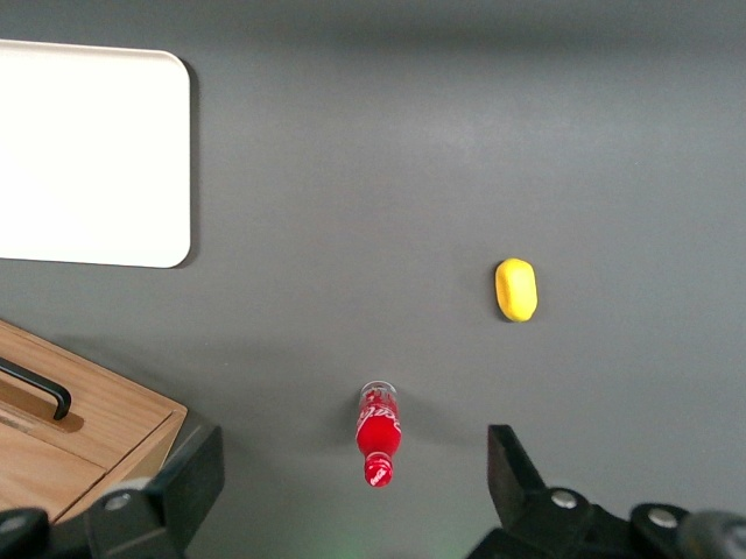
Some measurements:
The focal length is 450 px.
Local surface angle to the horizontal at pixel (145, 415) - 89°
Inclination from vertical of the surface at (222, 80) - 90°
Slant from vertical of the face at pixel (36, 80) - 90°
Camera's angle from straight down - 9°
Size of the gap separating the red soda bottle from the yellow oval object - 0.173 m
